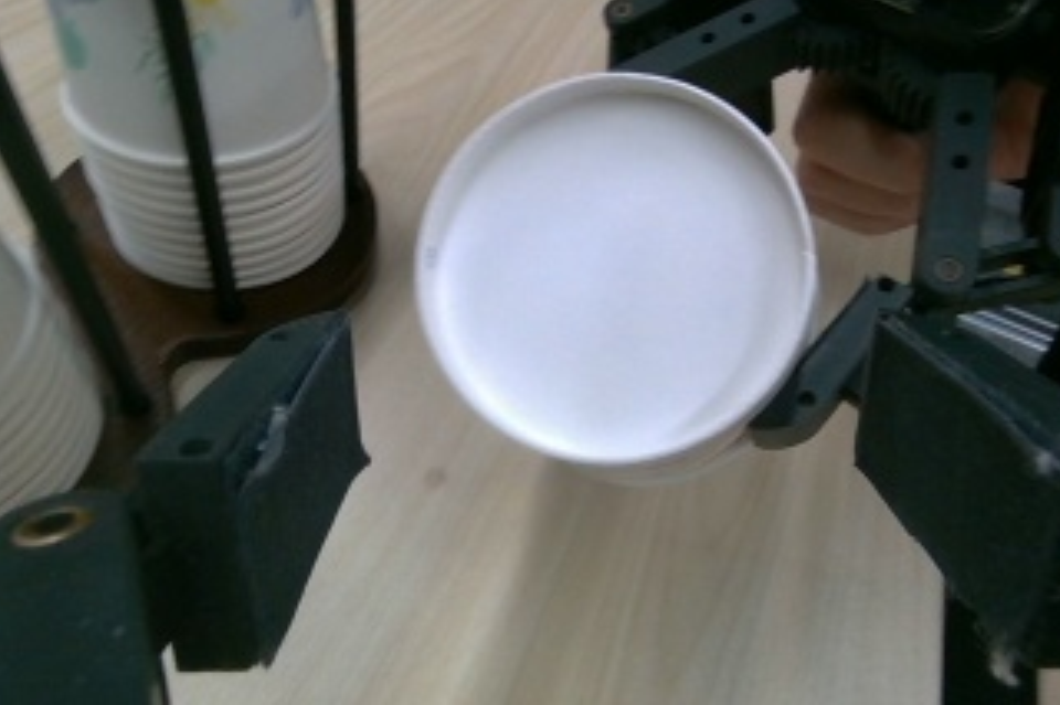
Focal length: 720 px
the top white paper cup located at (621, 266) width estimate:
5.4 cm.
lens-to-top white paper cup located at (621, 266) distance:
9.9 cm.
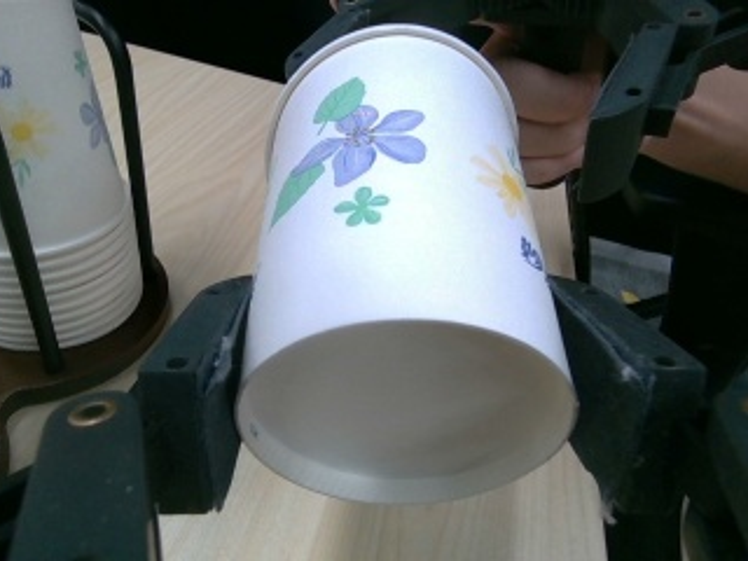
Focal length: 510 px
lens-to-top white paper cup located at (407, 393) distance:
6.8 cm.
